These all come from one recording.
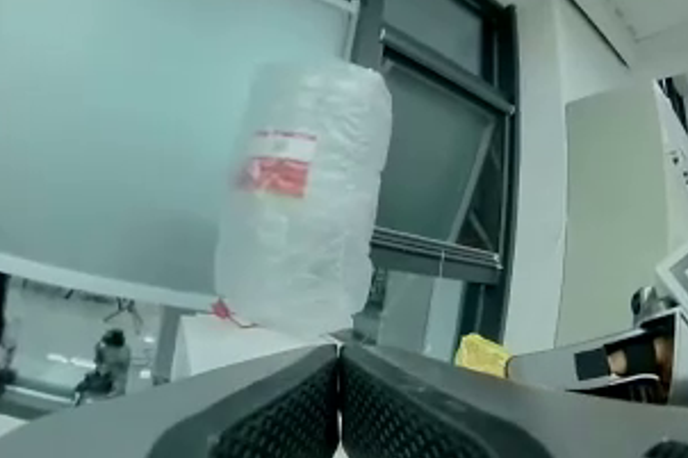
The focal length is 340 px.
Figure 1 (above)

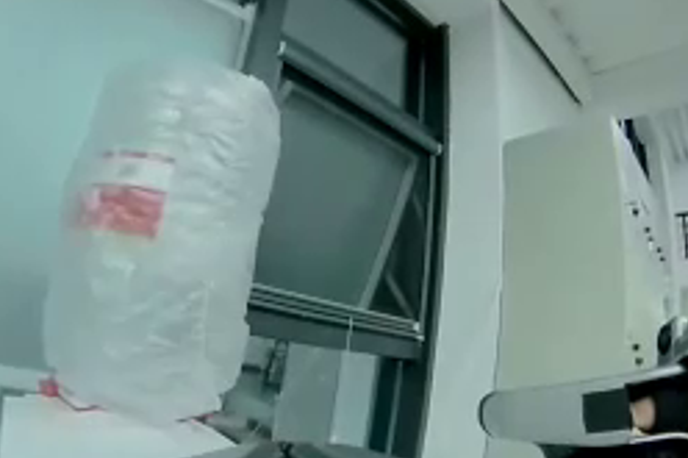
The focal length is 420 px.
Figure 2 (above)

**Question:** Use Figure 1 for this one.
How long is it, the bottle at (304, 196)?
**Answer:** 477 mm.

